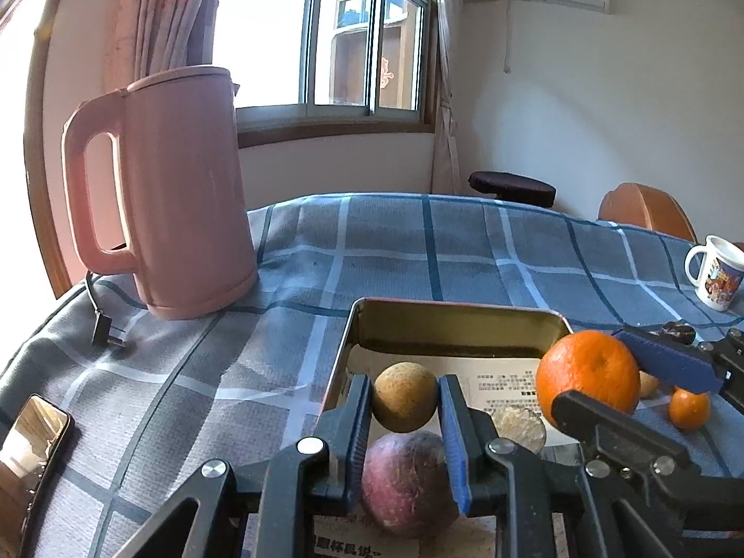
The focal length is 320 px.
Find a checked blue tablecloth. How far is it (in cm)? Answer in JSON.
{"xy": [450, 249], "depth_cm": 36.9}
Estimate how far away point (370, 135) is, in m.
1.613
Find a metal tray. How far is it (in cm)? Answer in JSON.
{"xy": [462, 318], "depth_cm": 23.0}
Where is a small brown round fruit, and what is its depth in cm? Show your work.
Position in the image: (405, 396)
Edges: (405, 362), (405, 433)
Size in pixels = 433 - 362 = 71 px
Physical size ≈ 2.6 cm
Distance from the camera = focal length × physical size / size in pixels = 320 × 2.6 / 71 = 11.7 cm
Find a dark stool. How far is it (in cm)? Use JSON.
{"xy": [511, 189], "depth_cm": 194.5}
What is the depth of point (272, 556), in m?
0.042
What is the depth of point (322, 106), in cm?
129.9
